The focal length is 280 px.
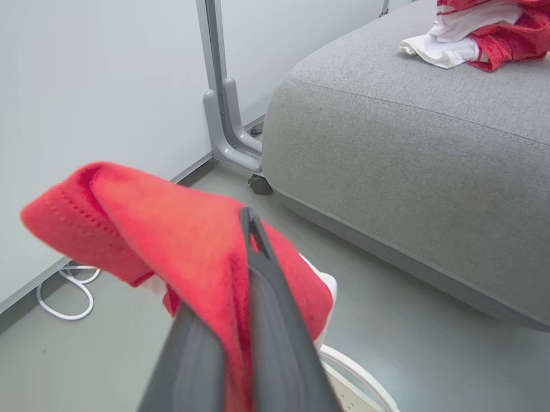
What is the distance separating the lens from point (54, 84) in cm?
37.8

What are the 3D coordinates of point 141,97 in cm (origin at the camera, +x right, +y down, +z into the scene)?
(-25.7, -21.0, 50.8)

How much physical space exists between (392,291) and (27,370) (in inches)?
26.34

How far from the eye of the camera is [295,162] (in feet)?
1.65

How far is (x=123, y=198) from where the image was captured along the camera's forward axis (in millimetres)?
75

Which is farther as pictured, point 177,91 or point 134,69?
point 177,91

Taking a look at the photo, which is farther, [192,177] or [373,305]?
[192,177]

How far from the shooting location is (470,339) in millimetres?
495

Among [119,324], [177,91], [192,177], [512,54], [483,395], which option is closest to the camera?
[512,54]

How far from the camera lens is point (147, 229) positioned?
0.235ft

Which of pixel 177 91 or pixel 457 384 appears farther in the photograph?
pixel 177 91

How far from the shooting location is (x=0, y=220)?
1.270ft

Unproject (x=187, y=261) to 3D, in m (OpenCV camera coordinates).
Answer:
(-0.022, 0.014, 0.068)

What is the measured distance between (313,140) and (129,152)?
14.22 inches

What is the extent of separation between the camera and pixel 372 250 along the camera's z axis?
0.53 m

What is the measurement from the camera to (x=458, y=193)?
36.5cm

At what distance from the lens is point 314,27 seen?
92.2 cm

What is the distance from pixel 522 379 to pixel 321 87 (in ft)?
1.77

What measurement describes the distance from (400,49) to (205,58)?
15.48 inches

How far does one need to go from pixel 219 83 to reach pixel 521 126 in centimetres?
58.5

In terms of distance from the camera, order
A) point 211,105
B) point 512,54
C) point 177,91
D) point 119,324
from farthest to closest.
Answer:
point 211,105 > point 177,91 > point 119,324 > point 512,54

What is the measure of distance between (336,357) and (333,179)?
0.855 ft

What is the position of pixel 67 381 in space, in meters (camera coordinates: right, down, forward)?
(-0.344, 0.294, 0.427)
